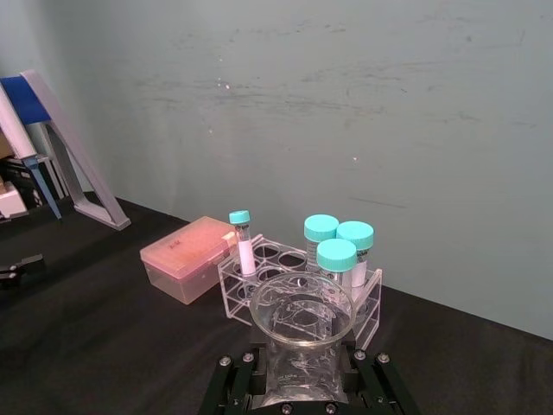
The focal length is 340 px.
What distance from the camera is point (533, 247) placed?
569 millimetres

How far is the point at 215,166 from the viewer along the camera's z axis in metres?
0.955

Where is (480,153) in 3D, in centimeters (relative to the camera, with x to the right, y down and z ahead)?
(33.7, -9.0, 55.5)

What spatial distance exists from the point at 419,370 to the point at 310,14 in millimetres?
598

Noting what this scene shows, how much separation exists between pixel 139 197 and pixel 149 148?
26.1 centimetres

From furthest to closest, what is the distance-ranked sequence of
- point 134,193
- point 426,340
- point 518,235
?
point 134,193 > point 518,235 > point 426,340

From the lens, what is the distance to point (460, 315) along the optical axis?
36.7 cm

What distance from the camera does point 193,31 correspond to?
800 mm

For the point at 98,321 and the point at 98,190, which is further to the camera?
the point at 98,190

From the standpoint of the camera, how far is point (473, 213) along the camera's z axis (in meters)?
0.602

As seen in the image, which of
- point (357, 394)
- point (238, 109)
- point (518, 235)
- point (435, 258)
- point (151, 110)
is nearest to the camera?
point (357, 394)

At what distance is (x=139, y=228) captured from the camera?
2.026 feet

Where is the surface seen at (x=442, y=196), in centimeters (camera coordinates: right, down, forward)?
(30.6, -2.1, 62.1)

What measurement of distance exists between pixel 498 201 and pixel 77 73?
1317 mm

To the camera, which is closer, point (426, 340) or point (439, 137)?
point (426, 340)

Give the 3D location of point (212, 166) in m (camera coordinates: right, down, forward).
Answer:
(-0.178, -0.118, 0.960)

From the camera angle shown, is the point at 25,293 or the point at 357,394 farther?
the point at 25,293

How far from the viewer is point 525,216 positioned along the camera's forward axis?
55.7 cm

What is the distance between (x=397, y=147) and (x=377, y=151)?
0.041 m

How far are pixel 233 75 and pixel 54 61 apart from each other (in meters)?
0.880

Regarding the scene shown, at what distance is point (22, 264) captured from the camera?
349 mm

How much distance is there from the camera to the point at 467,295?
26.49 inches

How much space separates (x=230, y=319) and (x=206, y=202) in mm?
685
